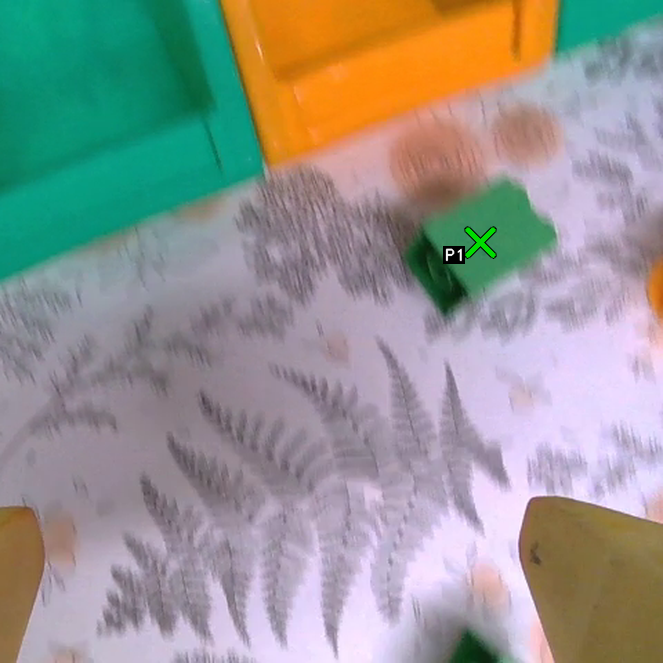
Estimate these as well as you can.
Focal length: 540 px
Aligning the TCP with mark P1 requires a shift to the right.
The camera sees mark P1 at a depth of 18.8 cm.
